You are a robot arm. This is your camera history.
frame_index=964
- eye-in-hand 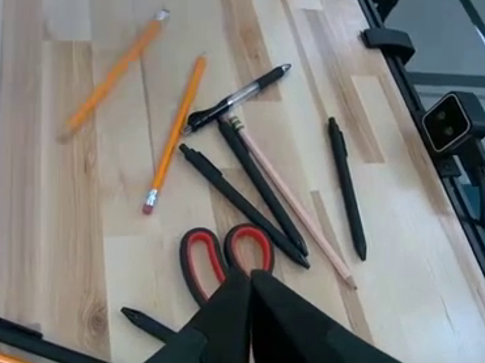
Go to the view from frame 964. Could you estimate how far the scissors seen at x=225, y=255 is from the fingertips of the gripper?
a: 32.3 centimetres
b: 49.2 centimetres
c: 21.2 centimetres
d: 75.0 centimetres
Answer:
c
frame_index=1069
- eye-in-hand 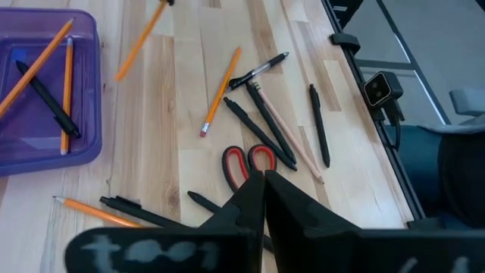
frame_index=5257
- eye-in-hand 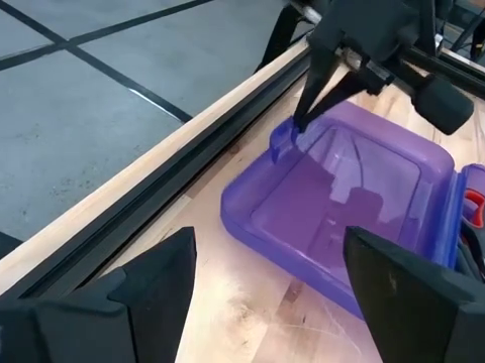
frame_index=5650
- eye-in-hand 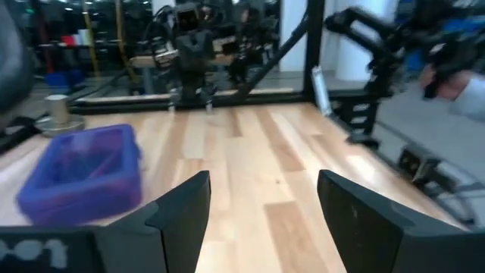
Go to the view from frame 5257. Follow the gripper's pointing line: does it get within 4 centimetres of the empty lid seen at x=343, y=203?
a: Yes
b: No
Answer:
b
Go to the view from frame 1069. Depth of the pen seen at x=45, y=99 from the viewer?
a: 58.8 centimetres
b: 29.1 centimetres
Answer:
b
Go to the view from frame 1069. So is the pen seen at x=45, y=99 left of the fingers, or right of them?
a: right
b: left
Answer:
b
